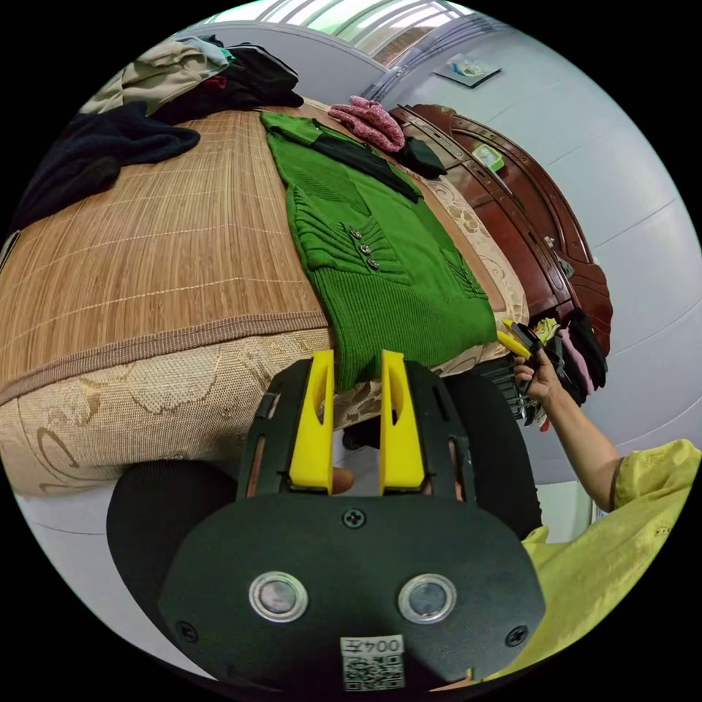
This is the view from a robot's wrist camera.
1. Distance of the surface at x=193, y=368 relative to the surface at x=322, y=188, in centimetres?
29.9 cm
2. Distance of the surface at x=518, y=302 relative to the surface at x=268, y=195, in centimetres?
93.9 cm
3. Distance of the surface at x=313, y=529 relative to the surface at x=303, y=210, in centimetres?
26.5 cm
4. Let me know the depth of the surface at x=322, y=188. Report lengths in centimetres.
24.4 cm
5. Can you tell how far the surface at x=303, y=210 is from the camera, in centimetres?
19.5 cm
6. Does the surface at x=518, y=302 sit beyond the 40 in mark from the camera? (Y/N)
N
